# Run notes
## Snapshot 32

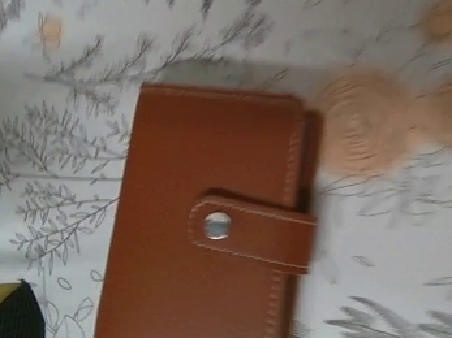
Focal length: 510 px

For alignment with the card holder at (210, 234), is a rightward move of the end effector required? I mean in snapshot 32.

no

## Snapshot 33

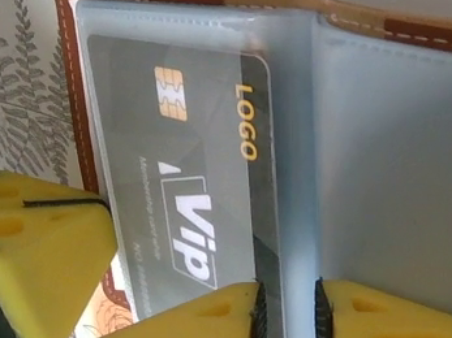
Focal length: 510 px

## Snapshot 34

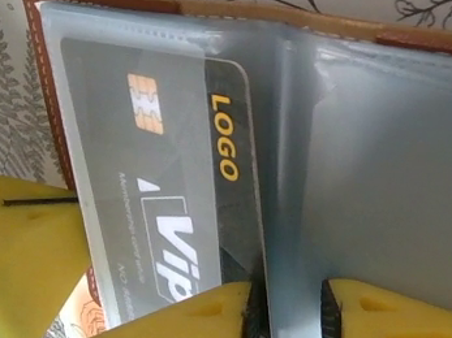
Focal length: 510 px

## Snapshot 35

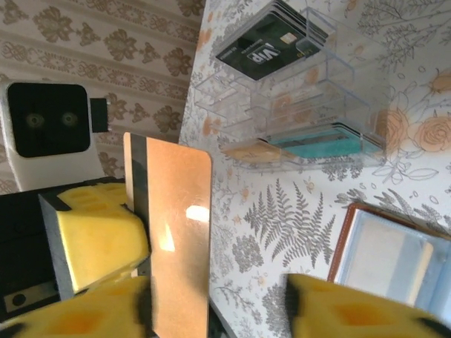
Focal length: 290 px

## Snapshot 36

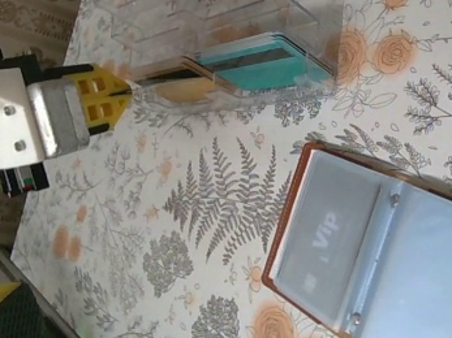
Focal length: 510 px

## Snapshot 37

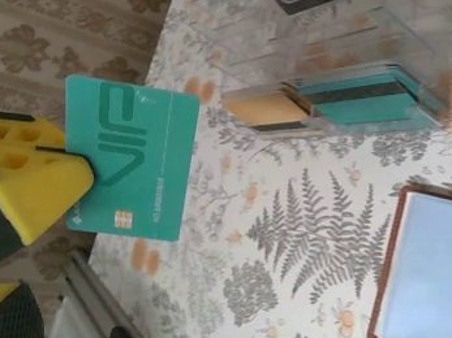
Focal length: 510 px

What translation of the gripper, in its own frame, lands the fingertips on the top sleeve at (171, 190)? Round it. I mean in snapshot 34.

1 inch to the left, 1 inch up and 1 inch forward

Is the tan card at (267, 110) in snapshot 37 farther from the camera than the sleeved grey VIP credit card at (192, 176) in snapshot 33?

yes

